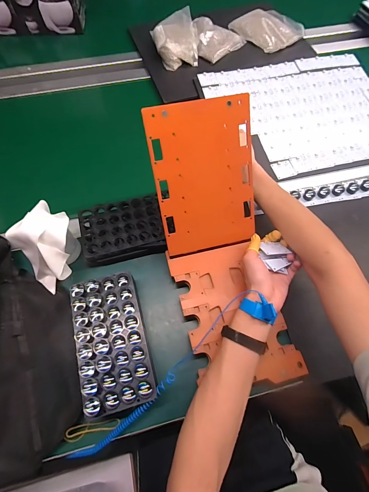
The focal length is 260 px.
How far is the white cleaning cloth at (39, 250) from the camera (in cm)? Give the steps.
Edge pixels: (20, 220), (69, 275)
True size ≈ 12.5 cm
Size in pixels = sqrt((69 - 20)^2 + (275 - 220)^2) = 74 px
Distance = focal length * true size / size in pixels = 260 * 12.5 / 74 = 43.9 cm
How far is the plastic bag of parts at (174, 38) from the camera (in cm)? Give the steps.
Edge pixels: (180, 9), (196, 66)
True size ≈ 16.7 cm
Size in pixels = sqrt((196 - 180)^2 + (66 - 9)^2) = 59 px
Distance = focal length * true size / size in pixels = 260 * 16.7 / 59 = 73.6 cm
